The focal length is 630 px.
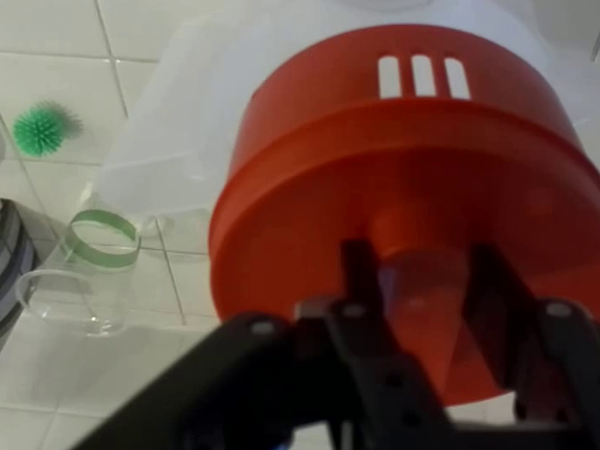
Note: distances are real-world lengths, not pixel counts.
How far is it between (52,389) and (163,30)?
1.425 ft

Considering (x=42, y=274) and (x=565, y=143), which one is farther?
(x=42, y=274)

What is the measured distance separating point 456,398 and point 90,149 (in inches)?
17.02

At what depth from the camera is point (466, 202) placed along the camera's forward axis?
152mm

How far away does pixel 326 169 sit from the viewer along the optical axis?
0.477ft

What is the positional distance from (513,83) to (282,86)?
2.41 inches

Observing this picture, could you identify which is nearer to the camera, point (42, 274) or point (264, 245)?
point (264, 245)

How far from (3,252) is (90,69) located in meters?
0.219

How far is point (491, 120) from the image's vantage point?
0.148 m

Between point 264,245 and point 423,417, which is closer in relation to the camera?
point 423,417

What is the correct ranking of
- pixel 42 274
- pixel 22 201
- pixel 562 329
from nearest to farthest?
pixel 562 329
pixel 42 274
pixel 22 201

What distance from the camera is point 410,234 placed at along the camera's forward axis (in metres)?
0.147

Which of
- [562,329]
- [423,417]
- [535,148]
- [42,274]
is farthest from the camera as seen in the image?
[42,274]

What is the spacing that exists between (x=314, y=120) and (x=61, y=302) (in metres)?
0.475

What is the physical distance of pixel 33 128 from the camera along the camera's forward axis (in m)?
0.495

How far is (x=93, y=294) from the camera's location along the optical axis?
0.563 metres

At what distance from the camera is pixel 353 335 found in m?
0.118

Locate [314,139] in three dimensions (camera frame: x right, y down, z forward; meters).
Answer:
(0.003, -0.020, 0.149)

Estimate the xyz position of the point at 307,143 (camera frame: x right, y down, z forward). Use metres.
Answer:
(0.002, -0.019, 0.149)

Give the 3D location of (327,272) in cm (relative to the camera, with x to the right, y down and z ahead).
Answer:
(0.7, 1.3, 16.7)

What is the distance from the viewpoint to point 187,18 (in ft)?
1.414

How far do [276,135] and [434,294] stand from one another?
55mm

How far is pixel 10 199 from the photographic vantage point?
60.4 cm
